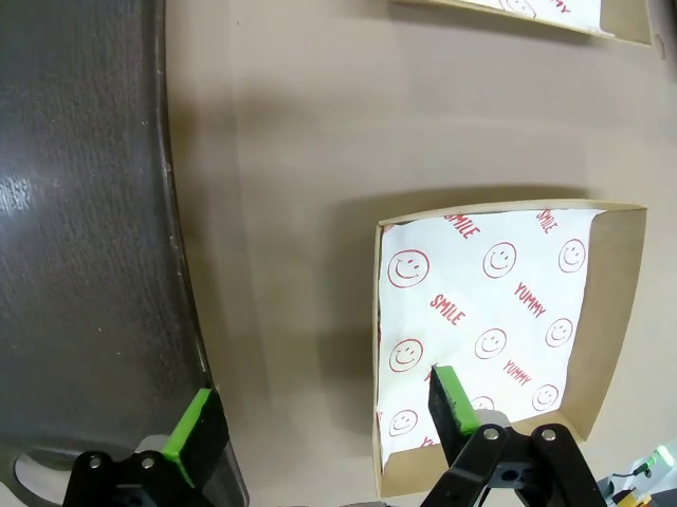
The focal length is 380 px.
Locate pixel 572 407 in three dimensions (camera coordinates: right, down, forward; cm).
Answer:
(14.6, 8.8, 18.8)

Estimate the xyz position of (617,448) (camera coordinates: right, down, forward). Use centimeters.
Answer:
(25.5, 16.7, 24.4)

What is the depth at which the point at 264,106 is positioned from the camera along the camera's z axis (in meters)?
0.141

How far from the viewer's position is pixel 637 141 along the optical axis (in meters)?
0.160

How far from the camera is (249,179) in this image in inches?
5.87

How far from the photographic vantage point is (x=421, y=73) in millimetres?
142

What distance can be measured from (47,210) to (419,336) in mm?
179

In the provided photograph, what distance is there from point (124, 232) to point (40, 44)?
9.7 centimetres

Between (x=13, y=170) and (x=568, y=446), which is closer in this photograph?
(x=568, y=446)

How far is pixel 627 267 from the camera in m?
0.149

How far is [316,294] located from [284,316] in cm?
1.8

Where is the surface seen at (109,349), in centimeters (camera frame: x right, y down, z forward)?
(-10.7, 4.2, 16.0)

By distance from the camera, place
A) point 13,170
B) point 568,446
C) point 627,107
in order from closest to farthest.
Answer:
point 568,446
point 13,170
point 627,107

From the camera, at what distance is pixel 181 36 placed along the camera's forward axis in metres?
0.128

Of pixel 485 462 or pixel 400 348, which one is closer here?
pixel 485 462

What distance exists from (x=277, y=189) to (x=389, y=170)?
0.046 m

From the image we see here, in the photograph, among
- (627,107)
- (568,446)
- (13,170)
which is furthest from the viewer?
(627,107)

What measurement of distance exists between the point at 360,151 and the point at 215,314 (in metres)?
0.094

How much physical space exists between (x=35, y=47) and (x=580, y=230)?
270 mm

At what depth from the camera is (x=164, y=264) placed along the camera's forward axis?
0.149 metres

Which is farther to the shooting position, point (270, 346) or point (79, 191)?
point (270, 346)

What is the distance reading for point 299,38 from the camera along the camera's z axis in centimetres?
13.4

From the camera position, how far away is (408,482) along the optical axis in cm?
17.5
